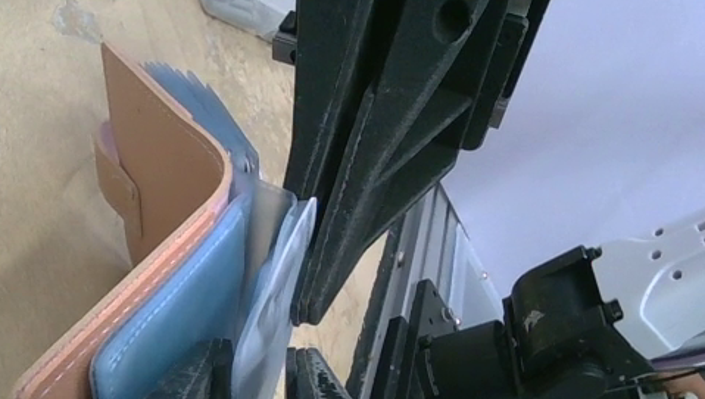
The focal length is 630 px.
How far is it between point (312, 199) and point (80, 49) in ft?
0.584

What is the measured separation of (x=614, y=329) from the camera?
38.8cm

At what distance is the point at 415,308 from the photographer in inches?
20.45

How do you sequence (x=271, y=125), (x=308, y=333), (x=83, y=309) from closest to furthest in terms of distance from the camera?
(x=83, y=309), (x=308, y=333), (x=271, y=125)

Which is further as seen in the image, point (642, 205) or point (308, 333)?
point (642, 205)

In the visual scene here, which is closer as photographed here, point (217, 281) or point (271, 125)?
point (217, 281)

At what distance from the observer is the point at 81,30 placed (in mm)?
285

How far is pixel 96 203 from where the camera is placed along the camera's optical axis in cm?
25.0

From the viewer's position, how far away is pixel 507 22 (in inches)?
6.98

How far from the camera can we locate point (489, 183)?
722 millimetres

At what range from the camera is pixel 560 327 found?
0.405m

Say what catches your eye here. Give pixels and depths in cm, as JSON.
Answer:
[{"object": "card holder", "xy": [165, 175], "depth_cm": 17.1}, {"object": "pale card", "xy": [264, 321], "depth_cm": 14.0}]

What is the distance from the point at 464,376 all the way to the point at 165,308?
36.3 cm

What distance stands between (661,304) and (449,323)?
21.2 cm

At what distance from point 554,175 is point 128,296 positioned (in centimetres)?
64.8

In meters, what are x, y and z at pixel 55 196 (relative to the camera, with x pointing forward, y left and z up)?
(0.232, 0.113, 0.001)

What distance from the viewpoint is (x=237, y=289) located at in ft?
0.463

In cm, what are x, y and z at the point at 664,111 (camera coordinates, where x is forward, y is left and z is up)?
(65.0, -29.9, 8.4)
